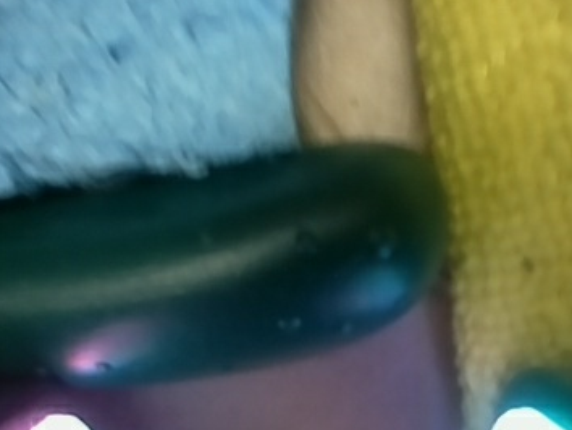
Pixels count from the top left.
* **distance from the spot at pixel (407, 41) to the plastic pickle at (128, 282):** 0.050m
